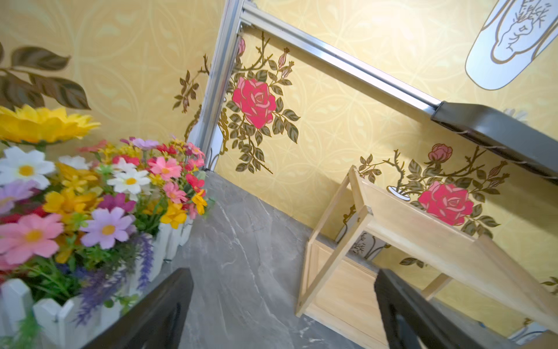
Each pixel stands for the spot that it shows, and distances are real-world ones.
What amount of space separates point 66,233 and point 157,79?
0.28m

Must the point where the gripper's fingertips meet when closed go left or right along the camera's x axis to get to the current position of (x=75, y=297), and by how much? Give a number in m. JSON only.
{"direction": "left", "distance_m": 0.171}

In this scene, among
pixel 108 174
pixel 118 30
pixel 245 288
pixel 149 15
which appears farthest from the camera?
pixel 245 288

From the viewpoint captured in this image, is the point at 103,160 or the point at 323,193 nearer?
the point at 103,160

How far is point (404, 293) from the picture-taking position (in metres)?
0.08

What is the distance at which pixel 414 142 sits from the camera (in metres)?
0.47

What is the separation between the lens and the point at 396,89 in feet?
1.37

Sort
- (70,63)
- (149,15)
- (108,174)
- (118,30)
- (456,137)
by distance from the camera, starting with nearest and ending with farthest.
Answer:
(108,174), (70,63), (118,30), (149,15), (456,137)

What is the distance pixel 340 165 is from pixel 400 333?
1.535ft

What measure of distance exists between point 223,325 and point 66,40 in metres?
0.39

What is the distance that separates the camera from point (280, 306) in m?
0.35

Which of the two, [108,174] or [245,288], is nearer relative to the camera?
[108,174]

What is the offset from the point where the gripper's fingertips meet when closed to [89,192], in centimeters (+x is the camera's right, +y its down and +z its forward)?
(-17.4, -3.0, 8.2)

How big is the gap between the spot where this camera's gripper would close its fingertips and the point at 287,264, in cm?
37.0

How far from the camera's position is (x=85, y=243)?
0.508ft

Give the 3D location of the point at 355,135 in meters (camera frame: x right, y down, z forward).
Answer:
(0.191, -0.081, 0.494)

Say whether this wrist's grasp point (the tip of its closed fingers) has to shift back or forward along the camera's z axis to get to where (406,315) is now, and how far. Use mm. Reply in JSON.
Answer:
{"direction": "back", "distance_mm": 22}

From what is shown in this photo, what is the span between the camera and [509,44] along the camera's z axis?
0.37m

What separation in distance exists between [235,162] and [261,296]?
0.35m

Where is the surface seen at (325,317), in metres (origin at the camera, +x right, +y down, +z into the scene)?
(0.079, 0.244, 0.342)

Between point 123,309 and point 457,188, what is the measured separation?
66.0 cm

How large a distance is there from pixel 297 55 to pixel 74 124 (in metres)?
0.42

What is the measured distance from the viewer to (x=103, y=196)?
7.20 inches

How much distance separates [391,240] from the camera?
26.3 cm

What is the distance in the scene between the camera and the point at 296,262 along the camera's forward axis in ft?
1.48

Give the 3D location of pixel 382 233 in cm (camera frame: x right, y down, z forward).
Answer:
(13.9, 8.1, 26.4)

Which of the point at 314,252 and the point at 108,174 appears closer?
the point at 108,174
